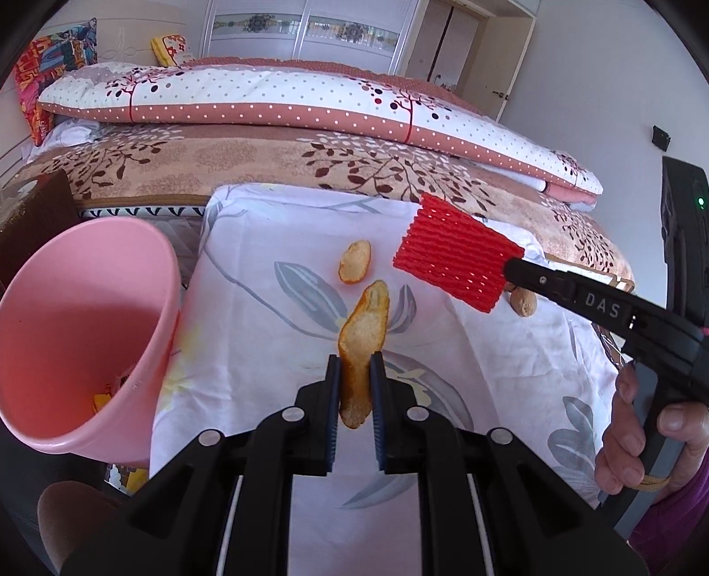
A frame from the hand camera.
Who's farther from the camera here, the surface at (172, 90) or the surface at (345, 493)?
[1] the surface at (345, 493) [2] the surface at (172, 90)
[2] the surface at (172, 90)
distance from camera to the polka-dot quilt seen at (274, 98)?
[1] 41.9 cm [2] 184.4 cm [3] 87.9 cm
[1] 41.9 cm
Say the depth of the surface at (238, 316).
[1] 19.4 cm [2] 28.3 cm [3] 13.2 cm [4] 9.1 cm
[1] 19.4 cm
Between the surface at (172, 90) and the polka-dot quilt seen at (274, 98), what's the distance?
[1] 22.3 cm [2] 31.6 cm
[1] 22.3 cm
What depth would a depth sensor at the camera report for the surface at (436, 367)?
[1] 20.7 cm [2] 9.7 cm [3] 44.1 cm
[1] 20.7 cm
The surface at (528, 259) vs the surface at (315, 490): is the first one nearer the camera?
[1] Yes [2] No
[2] No
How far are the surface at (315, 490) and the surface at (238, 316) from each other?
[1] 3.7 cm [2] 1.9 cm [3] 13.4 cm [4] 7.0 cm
[3] 13.4 cm
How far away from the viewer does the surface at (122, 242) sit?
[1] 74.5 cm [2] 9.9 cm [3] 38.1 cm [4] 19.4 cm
[4] 19.4 cm
